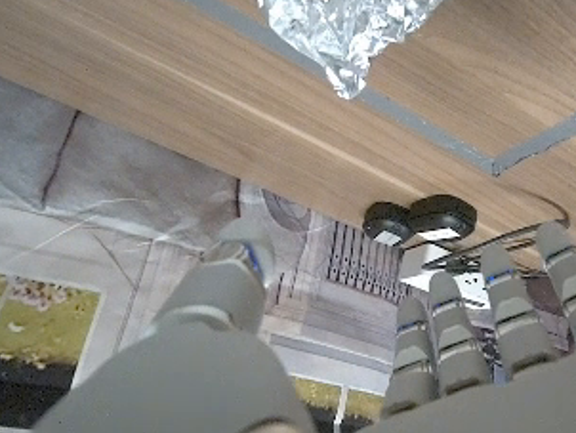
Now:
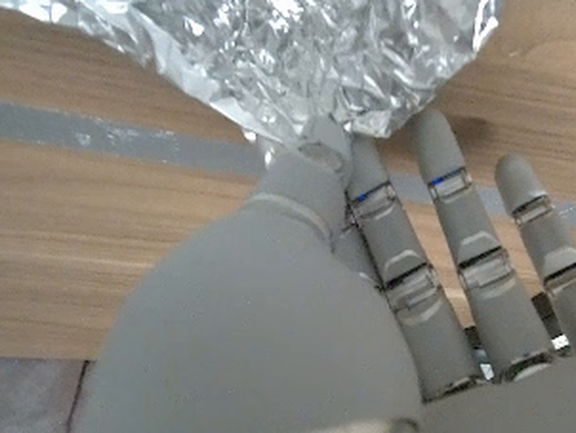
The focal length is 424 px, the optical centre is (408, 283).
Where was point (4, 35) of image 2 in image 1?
out of view
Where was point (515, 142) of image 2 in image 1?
[421, 85]
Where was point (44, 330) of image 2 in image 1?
[52, 74]
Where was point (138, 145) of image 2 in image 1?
out of view
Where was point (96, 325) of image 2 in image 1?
[95, 86]
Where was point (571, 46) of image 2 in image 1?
[453, 45]
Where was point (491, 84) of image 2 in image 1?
[405, 46]
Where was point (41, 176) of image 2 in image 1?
out of view
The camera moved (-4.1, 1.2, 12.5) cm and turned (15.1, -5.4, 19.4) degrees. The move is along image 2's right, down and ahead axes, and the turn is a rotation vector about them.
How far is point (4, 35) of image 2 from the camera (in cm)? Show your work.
Match in image 1: out of view, so can't triangulate
Estimated depth ≈ 13.9 cm
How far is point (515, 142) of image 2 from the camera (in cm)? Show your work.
Match in image 1: (421, 85)
Lens distortion: small, but non-square pixels can throw off triangulation
Estimated depth ≈ 19.4 cm
